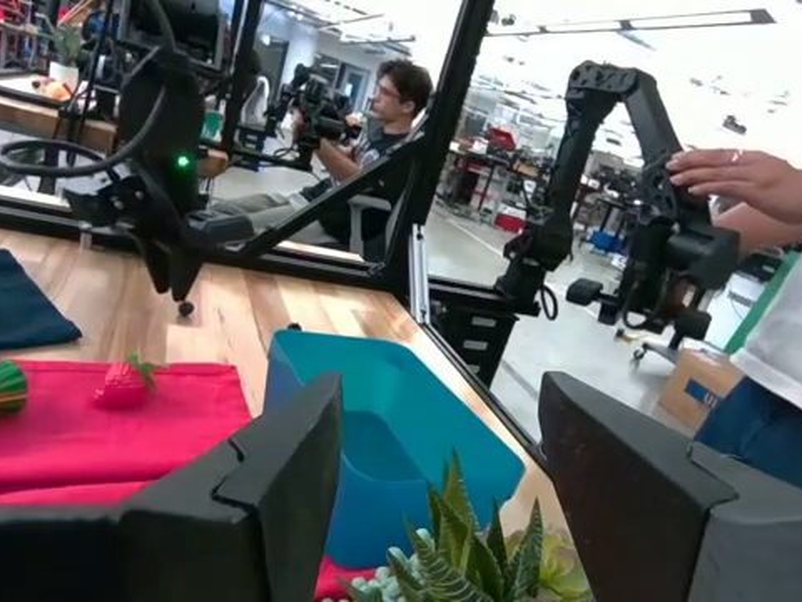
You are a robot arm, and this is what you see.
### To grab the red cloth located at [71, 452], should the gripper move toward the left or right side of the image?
Left.

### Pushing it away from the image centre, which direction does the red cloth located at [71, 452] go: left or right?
Left.

